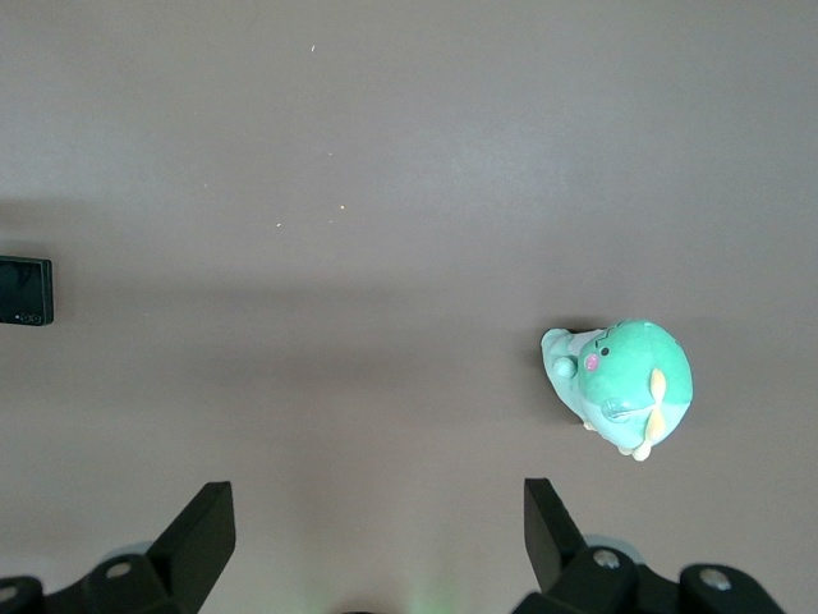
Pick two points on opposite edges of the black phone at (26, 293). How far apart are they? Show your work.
Real size: about 8.2 cm
Opposite edges: (26, 259), (26, 324)
Size in pixels = 324 - 259 = 65 px
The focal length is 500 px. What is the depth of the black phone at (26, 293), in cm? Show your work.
Depth = focal length * real size / size in pixels = 500 * 8.2 / 65 = 63.1 cm
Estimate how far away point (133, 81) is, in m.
0.571
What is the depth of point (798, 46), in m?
0.546
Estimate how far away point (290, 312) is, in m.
0.616
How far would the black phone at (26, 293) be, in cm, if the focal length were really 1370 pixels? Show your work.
Depth = focal length * real size / size in pixels = 1370 * 8.2 / 65 = 172.8 cm
